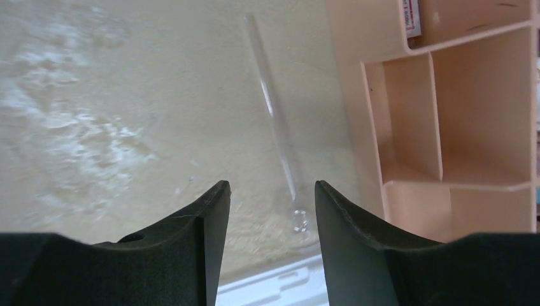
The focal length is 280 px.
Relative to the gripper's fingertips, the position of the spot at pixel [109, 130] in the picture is higher.
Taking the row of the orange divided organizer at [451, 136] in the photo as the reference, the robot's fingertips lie below it.
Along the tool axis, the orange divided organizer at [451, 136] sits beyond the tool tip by 0.045 m.
